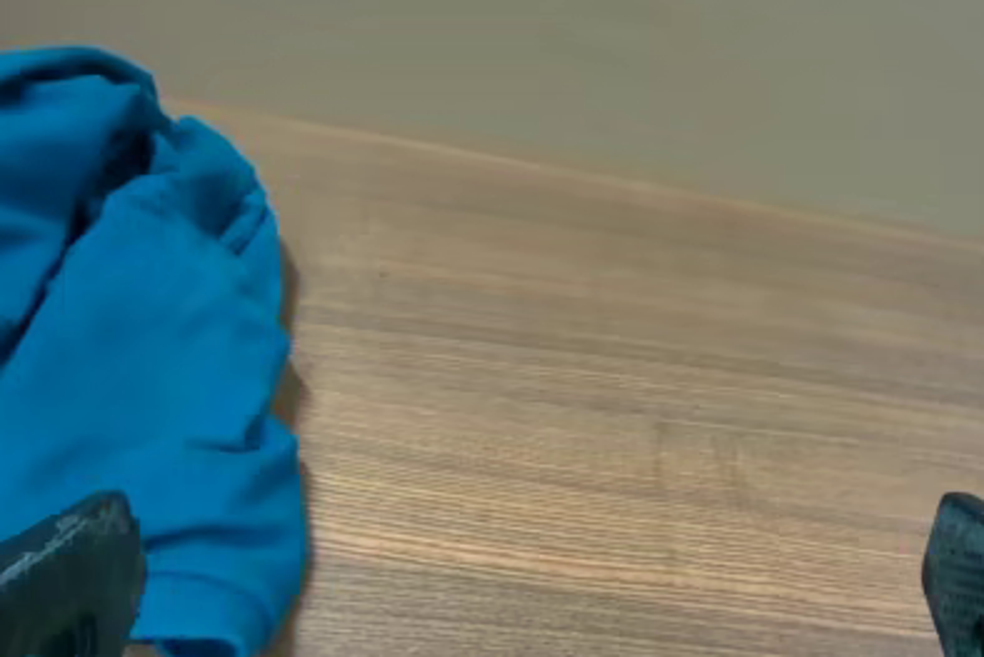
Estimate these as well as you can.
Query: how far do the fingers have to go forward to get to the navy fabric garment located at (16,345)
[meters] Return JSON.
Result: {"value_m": 0.179}
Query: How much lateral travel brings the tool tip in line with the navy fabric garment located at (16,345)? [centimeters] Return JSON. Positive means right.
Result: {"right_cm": -19.3}
